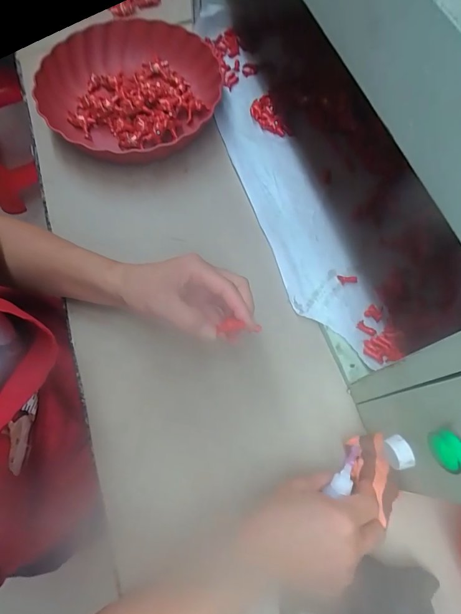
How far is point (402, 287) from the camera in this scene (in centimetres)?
40.6

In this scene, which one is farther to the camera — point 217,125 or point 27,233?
point 217,125

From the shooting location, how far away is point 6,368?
27.6 centimetres

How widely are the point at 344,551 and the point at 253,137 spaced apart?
0.466 meters

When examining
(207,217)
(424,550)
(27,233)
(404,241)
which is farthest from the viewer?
(207,217)

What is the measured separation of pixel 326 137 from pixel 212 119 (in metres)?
0.158

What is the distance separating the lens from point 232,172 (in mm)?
460

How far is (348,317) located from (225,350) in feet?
0.465

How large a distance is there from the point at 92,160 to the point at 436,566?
594mm

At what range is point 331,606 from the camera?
1.003ft

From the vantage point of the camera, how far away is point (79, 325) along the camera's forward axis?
1.288ft

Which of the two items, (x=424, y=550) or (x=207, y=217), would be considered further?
(x=207, y=217)

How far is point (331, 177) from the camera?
474 mm

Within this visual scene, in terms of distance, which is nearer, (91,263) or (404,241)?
(91,263)

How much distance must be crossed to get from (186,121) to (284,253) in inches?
9.33

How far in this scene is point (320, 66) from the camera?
1.343 feet

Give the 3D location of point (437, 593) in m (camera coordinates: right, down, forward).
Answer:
(0.184, 0.255, 0.315)

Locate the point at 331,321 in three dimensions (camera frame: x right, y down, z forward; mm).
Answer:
(111, 16, 393)

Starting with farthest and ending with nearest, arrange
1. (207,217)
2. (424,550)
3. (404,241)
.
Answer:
(207,217) > (404,241) > (424,550)

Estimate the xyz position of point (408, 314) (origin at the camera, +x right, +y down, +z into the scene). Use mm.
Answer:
(196, 9, 391)

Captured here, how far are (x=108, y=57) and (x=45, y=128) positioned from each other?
15.2 centimetres

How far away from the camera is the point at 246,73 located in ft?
1.712

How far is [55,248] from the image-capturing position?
36.7cm
